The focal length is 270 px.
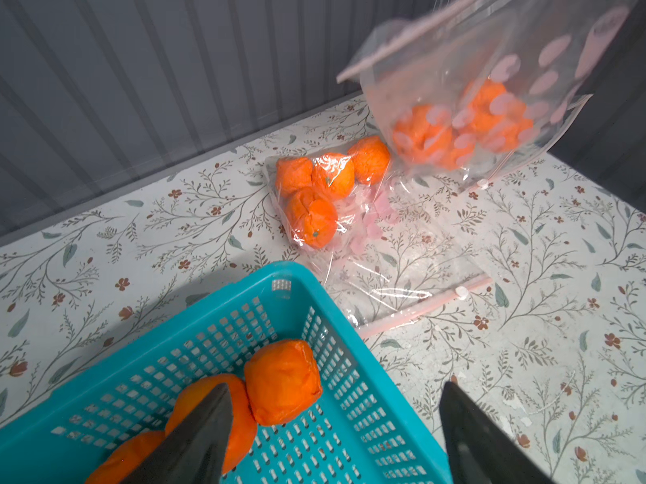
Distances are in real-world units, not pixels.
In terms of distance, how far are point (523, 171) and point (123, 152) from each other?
66.3cm

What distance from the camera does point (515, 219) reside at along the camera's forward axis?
1.372ft

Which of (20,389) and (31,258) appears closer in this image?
(20,389)

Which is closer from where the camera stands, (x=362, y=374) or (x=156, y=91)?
(x=362, y=374)

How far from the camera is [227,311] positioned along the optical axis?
9.42 inches

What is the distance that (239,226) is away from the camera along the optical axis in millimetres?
403

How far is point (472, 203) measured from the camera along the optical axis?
1.421ft

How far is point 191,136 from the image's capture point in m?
0.468

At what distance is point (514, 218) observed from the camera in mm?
419

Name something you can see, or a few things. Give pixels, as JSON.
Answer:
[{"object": "teal basket", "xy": [240, 280]}]

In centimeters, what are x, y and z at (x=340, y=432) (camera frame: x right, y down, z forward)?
(1.8, 17.8, 27.1)

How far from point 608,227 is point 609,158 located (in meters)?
0.170

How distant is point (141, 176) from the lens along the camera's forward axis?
1.512 feet

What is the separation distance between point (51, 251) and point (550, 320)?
2.155 feet

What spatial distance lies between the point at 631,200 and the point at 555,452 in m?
0.493

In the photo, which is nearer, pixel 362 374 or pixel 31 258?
pixel 362 374

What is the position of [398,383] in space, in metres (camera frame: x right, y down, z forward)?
(0.084, 0.147, 0.298)

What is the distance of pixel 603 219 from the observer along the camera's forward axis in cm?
42.0
